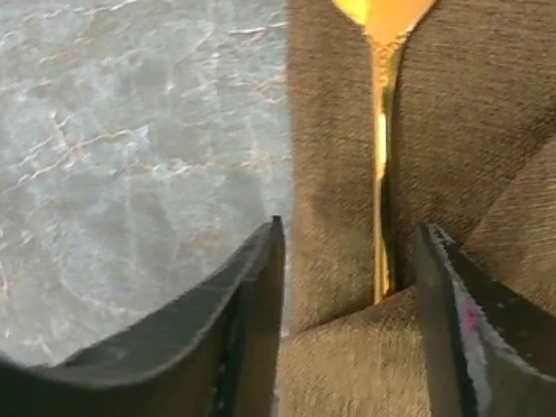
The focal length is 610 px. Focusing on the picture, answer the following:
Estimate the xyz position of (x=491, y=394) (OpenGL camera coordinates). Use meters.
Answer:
(0.024, -0.021, -0.067)

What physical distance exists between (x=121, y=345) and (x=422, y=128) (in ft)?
0.272

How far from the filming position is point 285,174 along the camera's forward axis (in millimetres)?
188

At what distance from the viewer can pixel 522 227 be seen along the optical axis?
12.1cm

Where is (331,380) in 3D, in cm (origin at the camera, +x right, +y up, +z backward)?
(1.5, -4.5, -16.5)

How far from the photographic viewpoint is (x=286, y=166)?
187 mm

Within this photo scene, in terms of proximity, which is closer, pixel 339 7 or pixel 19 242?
pixel 339 7

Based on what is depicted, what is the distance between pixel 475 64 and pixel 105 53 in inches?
5.50

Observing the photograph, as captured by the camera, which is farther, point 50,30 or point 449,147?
point 50,30

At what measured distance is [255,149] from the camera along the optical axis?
0.192 metres

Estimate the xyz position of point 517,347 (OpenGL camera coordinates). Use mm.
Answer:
(30, -17, -75)

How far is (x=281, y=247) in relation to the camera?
137 millimetres

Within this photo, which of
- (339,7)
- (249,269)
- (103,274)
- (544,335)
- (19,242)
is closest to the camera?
(544,335)

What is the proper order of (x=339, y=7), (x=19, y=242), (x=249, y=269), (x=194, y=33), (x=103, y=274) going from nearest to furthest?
1. (x=249, y=269)
2. (x=339, y=7)
3. (x=194, y=33)
4. (x=103, y=274)
5. (x=19, y=242)

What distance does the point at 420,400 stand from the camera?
152 millimetres

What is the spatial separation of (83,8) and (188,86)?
0.052 meters

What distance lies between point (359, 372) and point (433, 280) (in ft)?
0.174

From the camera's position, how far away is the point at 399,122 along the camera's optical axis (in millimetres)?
140

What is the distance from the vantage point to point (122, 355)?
78 millimetres

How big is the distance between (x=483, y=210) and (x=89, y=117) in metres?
0.156

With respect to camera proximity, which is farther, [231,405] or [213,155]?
[213,155]

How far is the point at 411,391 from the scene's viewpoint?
15.2 centimetres

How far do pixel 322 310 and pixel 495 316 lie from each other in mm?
79
